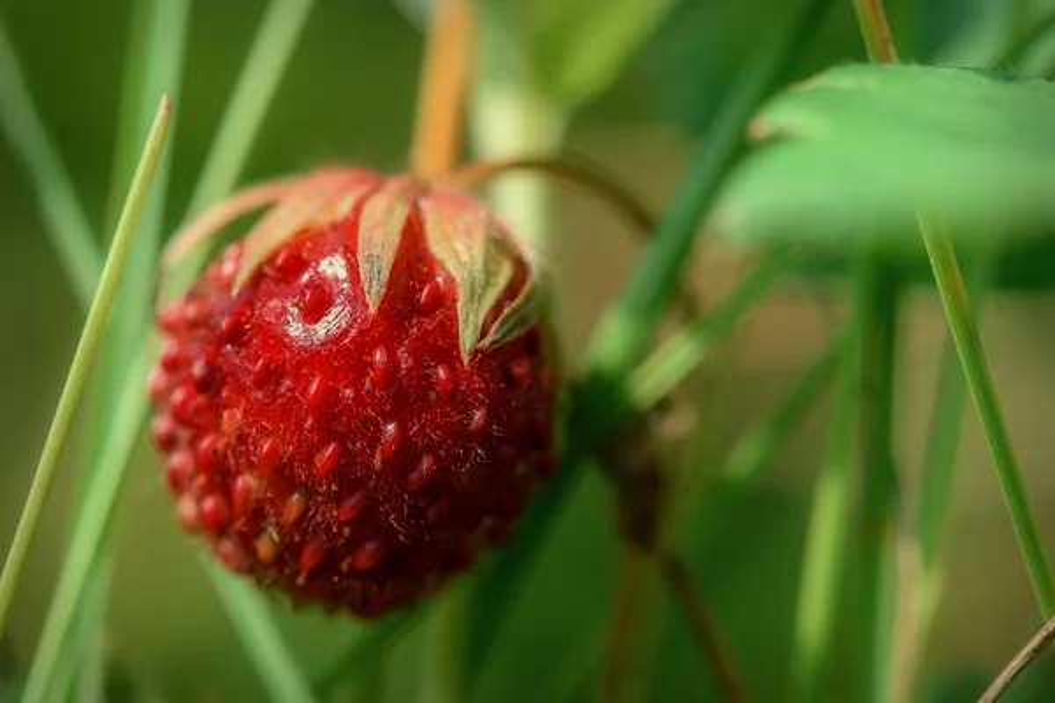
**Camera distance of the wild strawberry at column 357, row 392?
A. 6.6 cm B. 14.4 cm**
A

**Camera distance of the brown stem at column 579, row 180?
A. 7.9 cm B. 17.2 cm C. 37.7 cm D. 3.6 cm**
A

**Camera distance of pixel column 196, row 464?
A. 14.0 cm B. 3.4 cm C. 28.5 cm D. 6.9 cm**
D

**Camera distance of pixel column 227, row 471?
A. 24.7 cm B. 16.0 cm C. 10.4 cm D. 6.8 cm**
D

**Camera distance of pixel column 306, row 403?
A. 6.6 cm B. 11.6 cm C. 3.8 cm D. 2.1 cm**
A

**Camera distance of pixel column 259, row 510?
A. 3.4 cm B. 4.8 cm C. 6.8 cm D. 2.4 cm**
C

